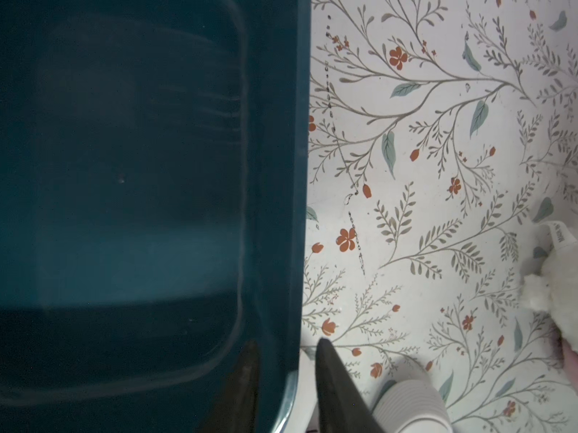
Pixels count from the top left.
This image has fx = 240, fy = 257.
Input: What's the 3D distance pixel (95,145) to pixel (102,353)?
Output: Approximately 10.5 cm.
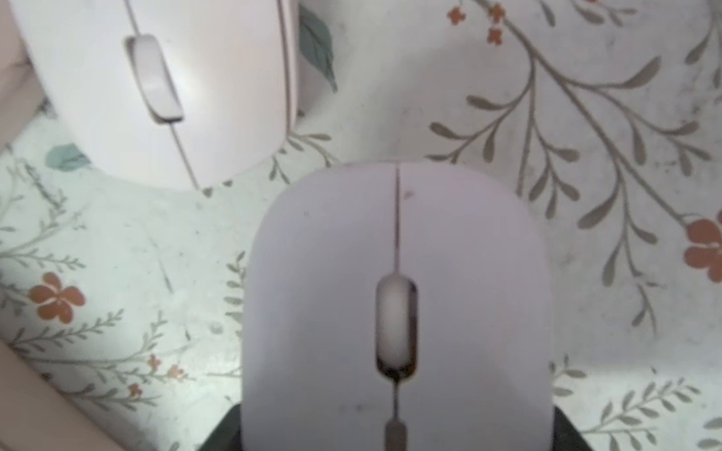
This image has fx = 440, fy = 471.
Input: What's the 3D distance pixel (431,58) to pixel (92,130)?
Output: Approximately 8.1 cm.
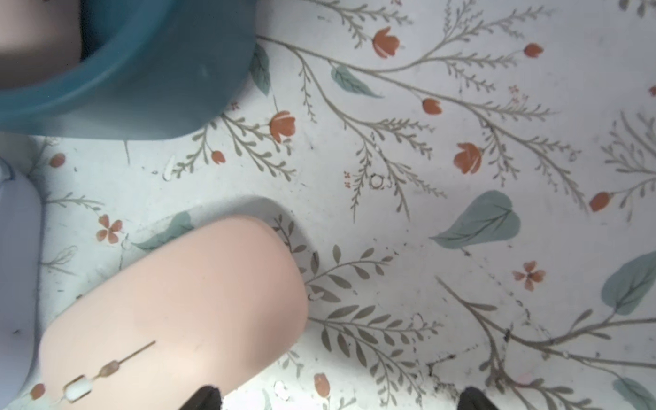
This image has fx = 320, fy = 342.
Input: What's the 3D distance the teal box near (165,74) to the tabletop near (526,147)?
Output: Approximately 13.0 cm.
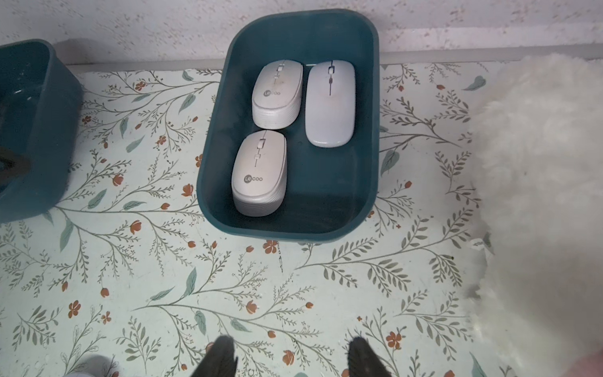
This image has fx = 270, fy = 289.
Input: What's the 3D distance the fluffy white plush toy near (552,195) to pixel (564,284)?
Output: Approximately 4.7 cm.
